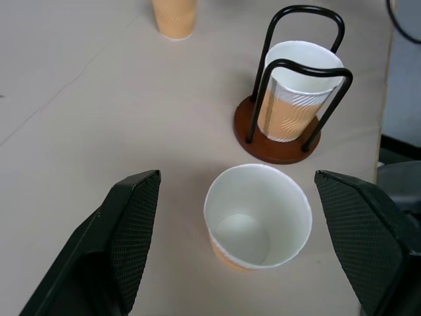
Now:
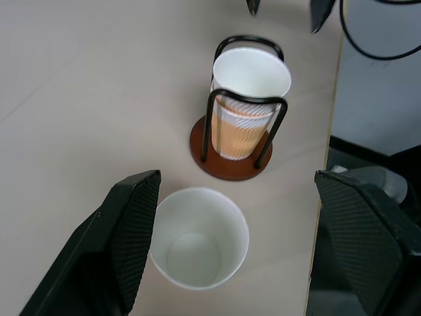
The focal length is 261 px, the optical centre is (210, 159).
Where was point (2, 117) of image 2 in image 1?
[50, 95]
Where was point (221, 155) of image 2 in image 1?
[268, 136]
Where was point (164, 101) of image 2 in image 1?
[206, 81]
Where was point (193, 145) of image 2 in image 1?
[238, 125]
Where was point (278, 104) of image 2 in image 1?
[341, 78]
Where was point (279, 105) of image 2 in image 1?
[343, 78]
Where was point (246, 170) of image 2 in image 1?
[293, 153]
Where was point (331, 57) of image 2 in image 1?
[382, 38]
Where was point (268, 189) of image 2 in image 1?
hidden
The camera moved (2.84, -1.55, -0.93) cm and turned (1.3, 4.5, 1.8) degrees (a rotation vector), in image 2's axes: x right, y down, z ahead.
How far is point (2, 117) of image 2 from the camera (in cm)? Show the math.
Same point in image 1: (50, 95)
Lens distortion: small
Without the rotation = (50, 95) rotated by (-1.3, -4.5, -1.8) degrees = (19, 104)
Shift in x = 19 - 2 = 17 px
Pixels from centre = 19 - 210 = -191 px
Depth = (focal length × move right - pixels from centre × move ahead) / shift = (261 × 2.84 - (-191) × (-0.93)) / 17 = (741.24 - 177.63) / 17 = 563.61 / 17 = 33.2 cm
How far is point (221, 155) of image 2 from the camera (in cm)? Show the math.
Same point in image 1: (268, 136)
Lens distortion: small
Without the rotation = (268, 136) rotated by (-1.3, -4.5, -1.8) degrees = (246, 141)
Shift in x = 246 - 221 = 25 px
Pixels from centre = 246 - 210 = 36 px
Depth = (focal length × move right - pixels from centre × move ahead) / shift = (261 × 2.84 - 36 × (-0.93)) / 25 = (741.24 - (-33.48)) / 25 = 774.72 / 25 = 31.0 cm
